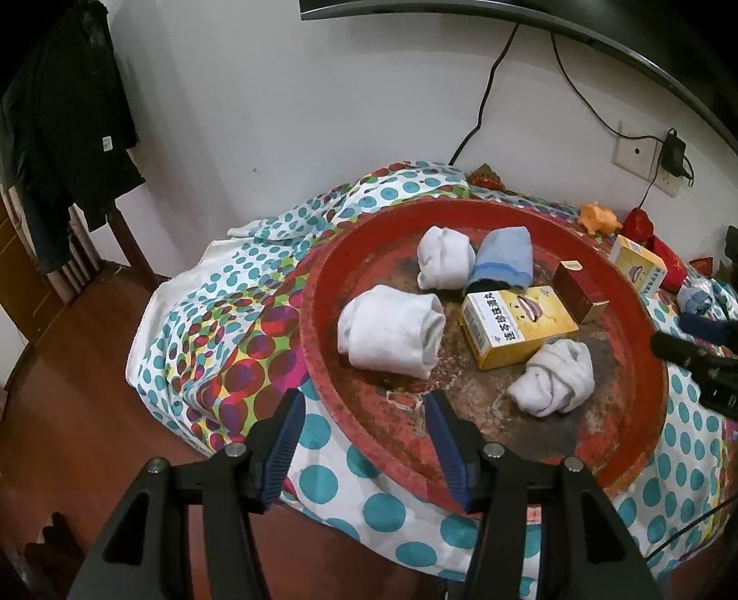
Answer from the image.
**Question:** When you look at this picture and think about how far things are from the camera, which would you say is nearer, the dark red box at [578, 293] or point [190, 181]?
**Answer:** the dark red box at [578, 293]

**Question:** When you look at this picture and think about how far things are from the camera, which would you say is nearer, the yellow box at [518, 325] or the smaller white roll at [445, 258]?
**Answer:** the yellow box

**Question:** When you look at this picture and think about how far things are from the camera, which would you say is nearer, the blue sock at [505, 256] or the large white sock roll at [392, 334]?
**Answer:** the large white sock roll

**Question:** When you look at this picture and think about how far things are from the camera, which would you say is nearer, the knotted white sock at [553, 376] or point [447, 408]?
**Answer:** point [447, 408]

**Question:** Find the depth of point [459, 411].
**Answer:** 17.6 cm

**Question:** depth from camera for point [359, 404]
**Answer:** 18.4 cm

